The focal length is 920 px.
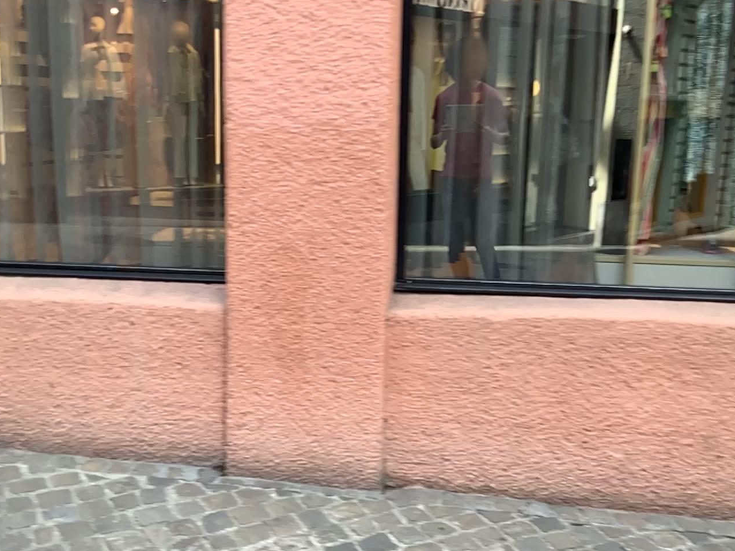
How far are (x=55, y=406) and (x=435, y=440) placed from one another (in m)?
1.25

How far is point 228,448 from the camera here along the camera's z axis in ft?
9.74

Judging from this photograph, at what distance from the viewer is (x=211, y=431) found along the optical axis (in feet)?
9.78

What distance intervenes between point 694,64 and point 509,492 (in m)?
1.68

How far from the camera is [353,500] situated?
2.81m

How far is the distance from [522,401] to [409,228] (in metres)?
0.77

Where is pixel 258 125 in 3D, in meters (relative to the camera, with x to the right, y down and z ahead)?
(-0.32, -0.45, 2.73)

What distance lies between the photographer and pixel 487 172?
10.4 feet

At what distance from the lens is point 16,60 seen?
10.8ft

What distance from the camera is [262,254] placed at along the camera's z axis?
2808 mm

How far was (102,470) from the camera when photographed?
2.89 metres

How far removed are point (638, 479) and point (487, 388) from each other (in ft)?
1.83

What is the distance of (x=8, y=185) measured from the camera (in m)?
3.36

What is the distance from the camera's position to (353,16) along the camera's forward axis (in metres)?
2.66

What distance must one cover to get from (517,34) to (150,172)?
138 centimetres

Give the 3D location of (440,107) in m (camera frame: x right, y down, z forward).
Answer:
(0.25, -0.58, 3.16)

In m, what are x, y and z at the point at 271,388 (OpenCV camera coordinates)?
(-0.30, 0.36, 2.89)

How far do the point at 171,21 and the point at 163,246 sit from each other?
0.79 m
